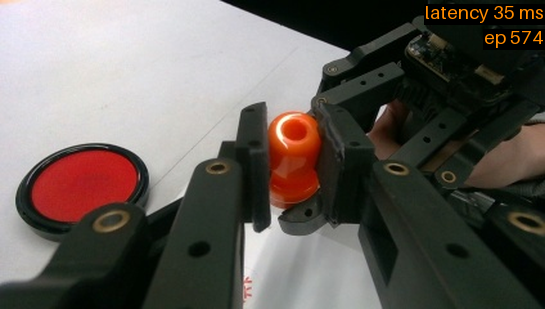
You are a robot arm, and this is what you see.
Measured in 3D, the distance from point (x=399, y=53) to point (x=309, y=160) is 9cm.
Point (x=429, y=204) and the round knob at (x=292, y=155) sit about 5cm from each other.
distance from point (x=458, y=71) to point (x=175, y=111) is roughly 22cm
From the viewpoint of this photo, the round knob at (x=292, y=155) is 9cm away.
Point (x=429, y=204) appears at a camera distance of 6cm.
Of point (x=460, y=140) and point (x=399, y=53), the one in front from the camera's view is point (x=460, y=140).
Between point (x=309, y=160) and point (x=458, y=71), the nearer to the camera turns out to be point (x=309, y=160).
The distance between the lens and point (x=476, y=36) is 11cm.
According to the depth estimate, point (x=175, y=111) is 25cm from the camera.
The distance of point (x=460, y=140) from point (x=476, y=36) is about 4cm.
